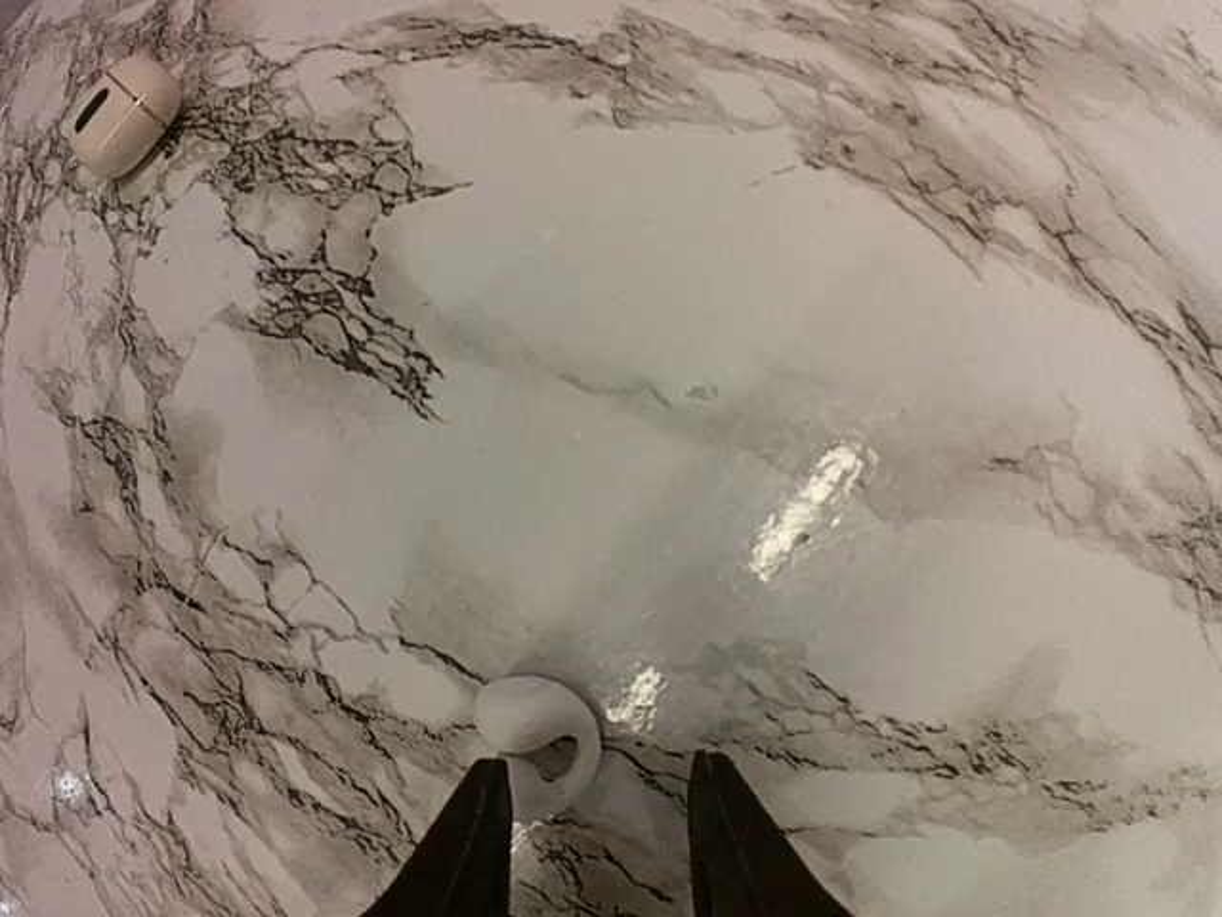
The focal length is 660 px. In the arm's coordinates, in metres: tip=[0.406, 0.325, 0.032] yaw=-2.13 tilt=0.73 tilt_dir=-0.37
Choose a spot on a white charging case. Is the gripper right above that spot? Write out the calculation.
White charging case: at (125, 113)
Spot straight below the gripper: (619, 764)
Error right in the image ≈ -0.159 m
Error up in the image ≈ 0.180 m
Image right, in the arm's axes = (cos(yaw), sin(yaw)) = (cos(-2.13), sin(-2.13)) = (-0.531, -0.848)
Image up, in the arm's axes = (-sin(yaw), cos(yaw)) = (0.848, -0.531)
Move = error right × image right + error up × image up = -0.159 × (-0.531, -0.848) + 0.180 × (0.848, -0.531) = (0.237, 0.039) m
Target = tip + move = (0.406, 0.325) + (0.237, 0.039) = (0.643, 0.364) m
Distance to move = √(0.237² + 0.039²) = 0.240 m
Lined up (within 0.02 m)? 0.240 ≥ 0.02, so no
